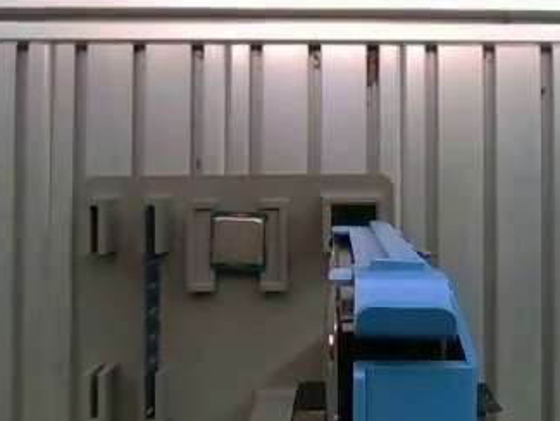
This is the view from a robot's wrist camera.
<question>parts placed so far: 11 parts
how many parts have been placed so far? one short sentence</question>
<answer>11 parts have been placed so far.</answer>
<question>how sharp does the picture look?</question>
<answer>a bit soft and grainy</answer>
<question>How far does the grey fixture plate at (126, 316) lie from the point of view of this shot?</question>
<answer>approx. 47.5 centimetres</answer>
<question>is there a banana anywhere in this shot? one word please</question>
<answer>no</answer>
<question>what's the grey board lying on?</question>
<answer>a ridged, light metallic surface</answer>
